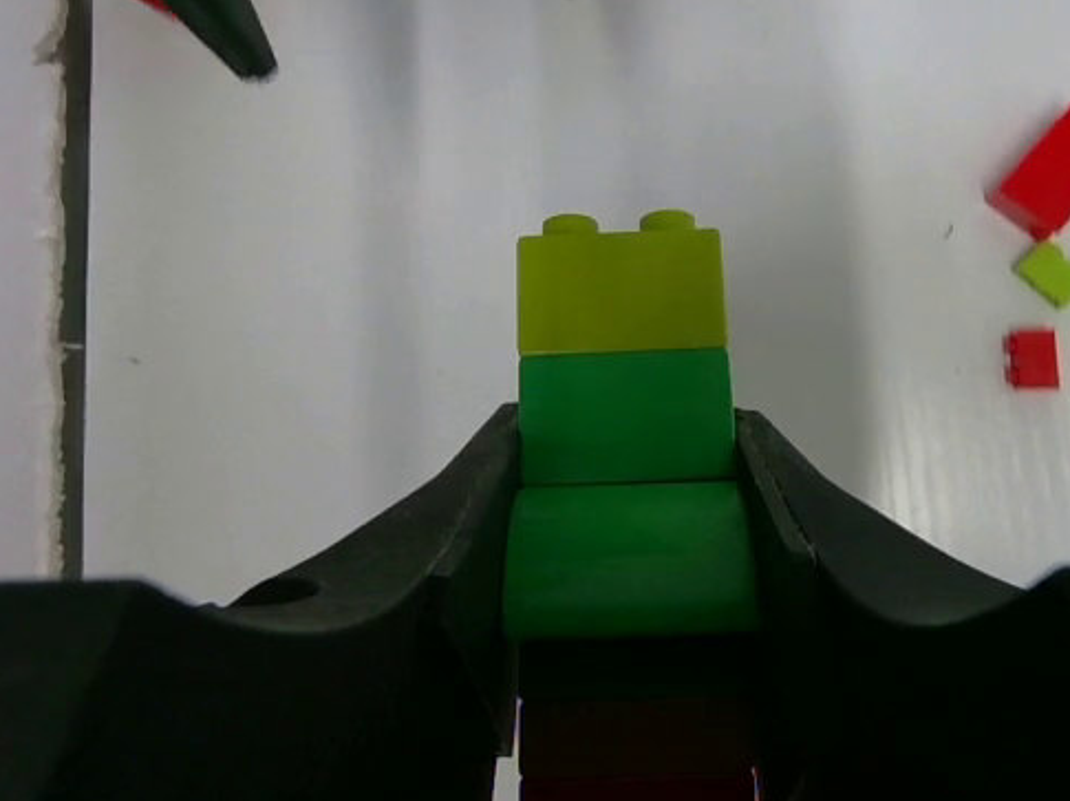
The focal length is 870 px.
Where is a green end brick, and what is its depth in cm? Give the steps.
Location: (647, 559)
Endpoints: (626, 487), (631, 637)
Apparent size = √((631 - 626)² + (637 - 487)²) = 150 px
Real size ≈ 2.0 cm
Depth = focal length · real size / apparent size = 870 · 2.0 / 150 = 11.6 cm
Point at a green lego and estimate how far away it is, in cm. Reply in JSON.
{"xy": [1060, 279], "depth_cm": 22.5}
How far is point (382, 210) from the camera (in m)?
0.269
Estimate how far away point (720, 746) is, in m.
0.111
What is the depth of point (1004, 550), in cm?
22.4
